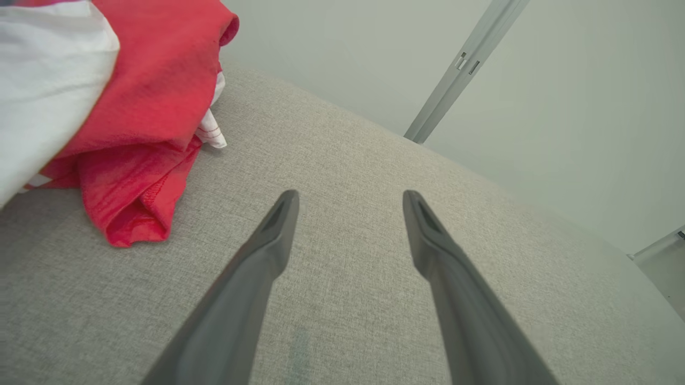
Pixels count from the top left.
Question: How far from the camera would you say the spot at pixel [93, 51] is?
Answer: 13.2 centimeters

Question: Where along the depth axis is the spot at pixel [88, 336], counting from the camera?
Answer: 12.2 centimeters

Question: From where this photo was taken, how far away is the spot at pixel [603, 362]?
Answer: 24.1 centimeters

